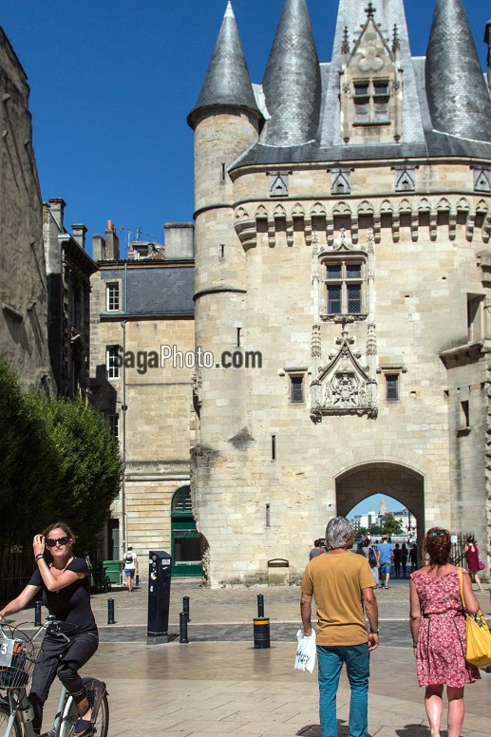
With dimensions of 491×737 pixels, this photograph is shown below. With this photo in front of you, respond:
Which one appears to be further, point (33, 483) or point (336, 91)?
point (336, 91)

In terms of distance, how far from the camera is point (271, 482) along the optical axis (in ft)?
108

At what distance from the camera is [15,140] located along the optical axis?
108 feet

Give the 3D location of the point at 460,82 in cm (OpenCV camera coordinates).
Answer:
(681, -911, 3568)

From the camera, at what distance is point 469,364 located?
3213 cm

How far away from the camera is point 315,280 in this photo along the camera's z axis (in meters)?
34.0

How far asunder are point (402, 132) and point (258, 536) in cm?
1339

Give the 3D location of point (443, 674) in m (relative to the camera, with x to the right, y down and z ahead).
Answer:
(1.30, 2.02, 7.41)

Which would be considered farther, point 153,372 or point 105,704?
point 153,372

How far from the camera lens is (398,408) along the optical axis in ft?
109

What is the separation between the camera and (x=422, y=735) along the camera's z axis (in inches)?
334

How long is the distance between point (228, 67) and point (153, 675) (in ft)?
88.4

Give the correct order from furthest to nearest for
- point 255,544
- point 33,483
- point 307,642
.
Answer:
point 255,544
point 33,483
point 307,642

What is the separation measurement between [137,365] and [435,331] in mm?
17007

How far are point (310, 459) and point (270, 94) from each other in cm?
1224

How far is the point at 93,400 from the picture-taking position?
155 ft

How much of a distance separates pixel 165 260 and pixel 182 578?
626 inches

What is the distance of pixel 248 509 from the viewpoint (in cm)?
3293

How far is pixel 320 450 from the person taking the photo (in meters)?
33.1

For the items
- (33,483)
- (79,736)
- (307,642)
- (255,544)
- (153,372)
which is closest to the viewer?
(79,736)

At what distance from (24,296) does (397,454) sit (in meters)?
12.2

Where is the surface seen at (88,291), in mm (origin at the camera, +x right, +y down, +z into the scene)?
(-6720, -3321, 47339)

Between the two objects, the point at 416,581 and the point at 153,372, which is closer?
the point at 416,581
